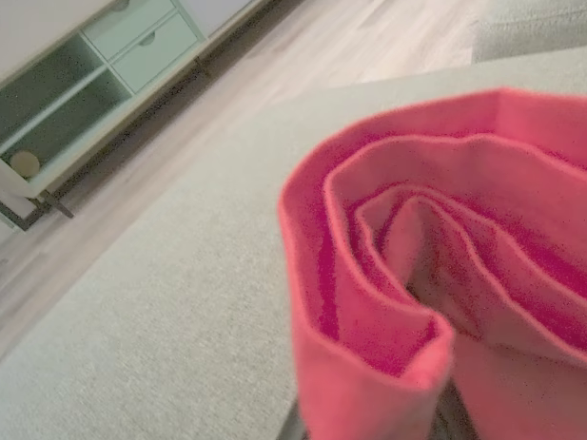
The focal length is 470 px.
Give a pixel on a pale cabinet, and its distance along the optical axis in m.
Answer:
(98, 65), 2.085 m

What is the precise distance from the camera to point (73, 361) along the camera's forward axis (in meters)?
0.351

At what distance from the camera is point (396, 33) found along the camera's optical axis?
61.96 inches

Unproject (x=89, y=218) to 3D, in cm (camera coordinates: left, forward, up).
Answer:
(73.8, 188.1, 0.0)

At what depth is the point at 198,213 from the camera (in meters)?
0.411

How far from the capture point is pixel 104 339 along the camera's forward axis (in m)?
0.344

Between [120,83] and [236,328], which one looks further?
[120,83]

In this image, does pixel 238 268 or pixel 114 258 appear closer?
pixel 238 268

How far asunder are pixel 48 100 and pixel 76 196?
1.324ft

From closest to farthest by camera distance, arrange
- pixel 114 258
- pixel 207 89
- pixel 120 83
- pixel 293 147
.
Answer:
pixel 293 147, pixel 114 258, pixel 120 83, pixel 207 89

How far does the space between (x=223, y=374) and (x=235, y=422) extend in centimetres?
3.2

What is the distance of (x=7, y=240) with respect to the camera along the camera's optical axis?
7.457ft

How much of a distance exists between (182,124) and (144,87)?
22.0cm

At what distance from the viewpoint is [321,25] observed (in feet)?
6.994

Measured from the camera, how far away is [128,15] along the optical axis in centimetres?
210.5

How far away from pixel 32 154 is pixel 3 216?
37.9cm

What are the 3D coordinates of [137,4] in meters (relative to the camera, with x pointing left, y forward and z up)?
(0.623, 2.125, 0.877)

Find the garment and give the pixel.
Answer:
[574, 200]

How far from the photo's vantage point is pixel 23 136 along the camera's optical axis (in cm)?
194.1
